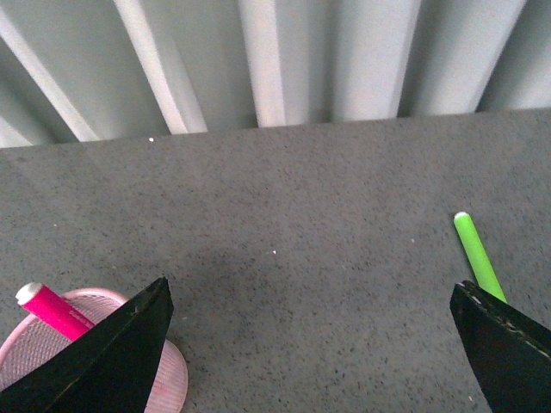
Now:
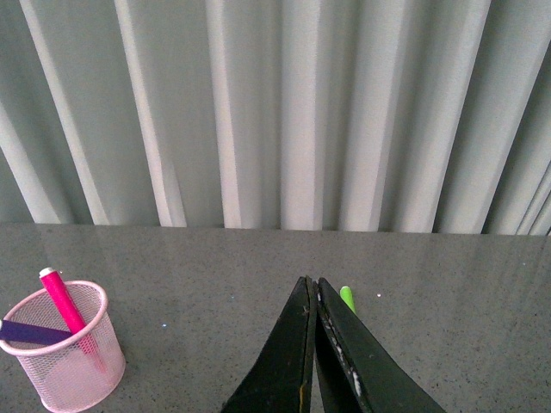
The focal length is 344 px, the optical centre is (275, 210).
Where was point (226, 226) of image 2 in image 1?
[263, 125]
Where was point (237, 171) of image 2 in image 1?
[277, 42]
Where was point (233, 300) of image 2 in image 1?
[306, 247]
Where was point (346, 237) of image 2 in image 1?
[436, 125]
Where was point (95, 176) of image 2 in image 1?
[58, 74]
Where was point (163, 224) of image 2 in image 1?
[174, 132]
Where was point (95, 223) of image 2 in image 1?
[81, 139]
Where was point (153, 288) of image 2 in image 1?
[189, 238]
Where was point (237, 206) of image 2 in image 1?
[278, 95]
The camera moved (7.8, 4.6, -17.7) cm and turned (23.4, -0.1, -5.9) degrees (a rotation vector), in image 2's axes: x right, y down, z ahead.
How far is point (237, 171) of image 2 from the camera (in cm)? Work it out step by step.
In image 1: (277, 42)
Lens distortion: small
Corrected for the turn = (277, 42) rotated by (-23.4, 0.1, 5.9) degrees = (286, 195)
Parallax in x = 286 − 237 = 49 px
Pixels from centre = 286 − 275 = 11 px
Depth = (focal length × move right − pixels from centre × move ahead) ÷ parallax = (344 × 7.8 − 11 × (-17.7)) ÷ 49 = (2683.2 − (-194.7)) ÷ 49 = 2877.9 ÷ 49 = 58.7 cm
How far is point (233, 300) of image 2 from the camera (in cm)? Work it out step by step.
In image 1: (306, 247)
Lens distortion: small
Corrected for the turn = (306, 247) rotated by (-23.4, 0.1, 5.9) degrees = (299, 408)
Parallax in y = 408 − 300 = 108 px
Pixels from centre = 408 − 210 = 198 px
Depth = (focal length × move down − pixels from centre × move ahead) ÷ parallax = (344 × 4.6 − 198 × (-17.7)) ÷ 108 = (1582.4 − (-3504.6)) ÷ 108 = 5087 ÷ 108 = 47.1 cm
